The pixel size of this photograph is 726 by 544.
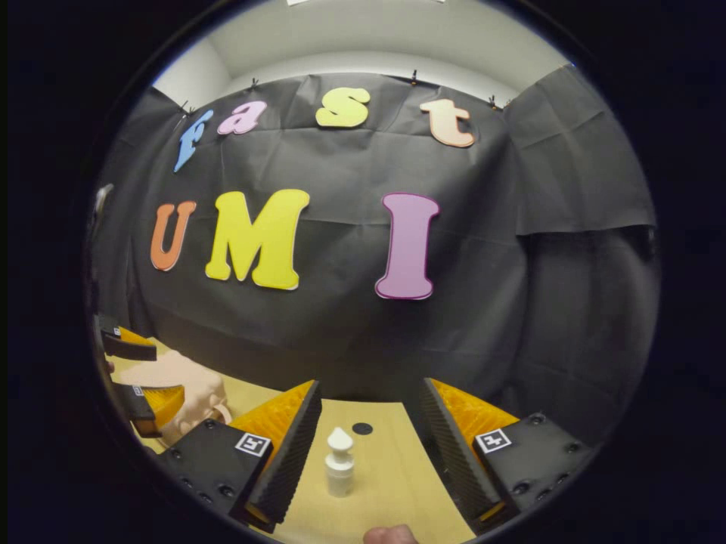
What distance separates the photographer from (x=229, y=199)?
2.213ft

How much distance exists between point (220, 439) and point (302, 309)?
61.5cm

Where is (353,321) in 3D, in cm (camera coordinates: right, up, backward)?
(-2.5, -15.1, -66.3)

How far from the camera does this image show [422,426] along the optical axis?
0.665 metres

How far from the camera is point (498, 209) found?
0.703m

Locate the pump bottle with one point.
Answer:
(339, 462)

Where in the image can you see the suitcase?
(190,383)

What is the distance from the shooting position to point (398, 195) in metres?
0.665

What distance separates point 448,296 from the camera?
67.9 centimetres

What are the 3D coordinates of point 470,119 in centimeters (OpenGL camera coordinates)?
(38.6, 65.7, -69.9)

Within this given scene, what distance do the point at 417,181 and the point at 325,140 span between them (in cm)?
32.3

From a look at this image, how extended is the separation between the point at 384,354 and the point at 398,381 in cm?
11.2

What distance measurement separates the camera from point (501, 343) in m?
0.686

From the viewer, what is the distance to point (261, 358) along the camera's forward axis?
664 millimetres

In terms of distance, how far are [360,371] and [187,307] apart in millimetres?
590

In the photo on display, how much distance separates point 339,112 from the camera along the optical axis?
68.5cm
